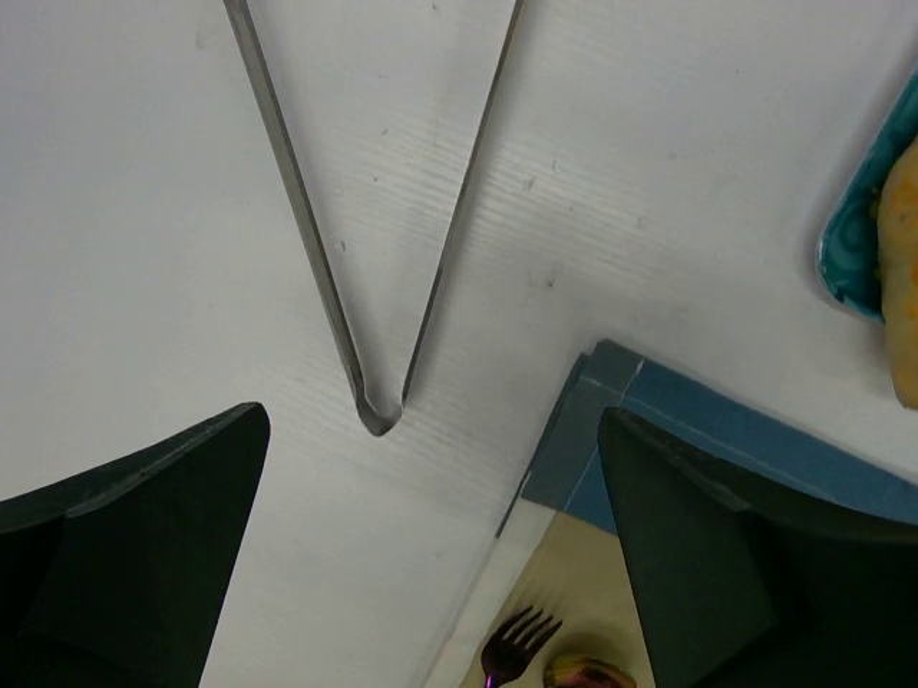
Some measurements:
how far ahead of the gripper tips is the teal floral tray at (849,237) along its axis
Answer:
96 mm.
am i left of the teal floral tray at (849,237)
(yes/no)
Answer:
Yes
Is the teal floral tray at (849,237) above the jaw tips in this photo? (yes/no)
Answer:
Yes.
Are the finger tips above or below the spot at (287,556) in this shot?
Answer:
Above.
